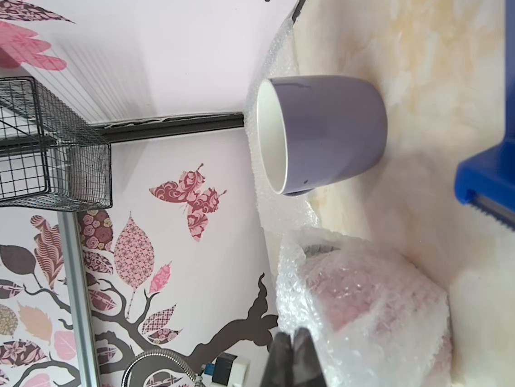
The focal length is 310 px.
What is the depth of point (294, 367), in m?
0.076
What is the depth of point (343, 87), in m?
0.238
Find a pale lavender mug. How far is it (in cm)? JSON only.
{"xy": [321, 117], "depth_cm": 21.8}
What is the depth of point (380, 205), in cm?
26.8
